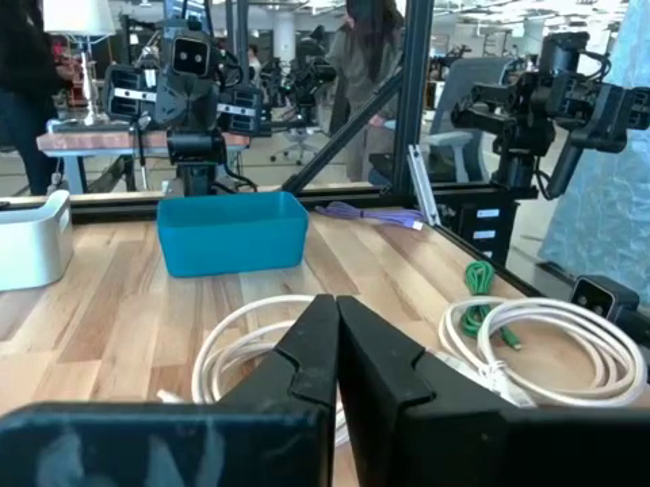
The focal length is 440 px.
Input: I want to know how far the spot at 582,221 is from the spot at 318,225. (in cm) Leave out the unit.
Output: 207.3
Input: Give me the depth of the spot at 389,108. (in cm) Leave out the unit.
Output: 78.5
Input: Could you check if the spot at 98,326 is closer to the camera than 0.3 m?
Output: nope
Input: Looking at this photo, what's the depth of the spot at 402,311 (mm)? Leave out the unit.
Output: 479
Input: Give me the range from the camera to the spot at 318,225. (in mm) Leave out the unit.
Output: 724
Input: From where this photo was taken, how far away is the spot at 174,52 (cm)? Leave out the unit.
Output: 52.3
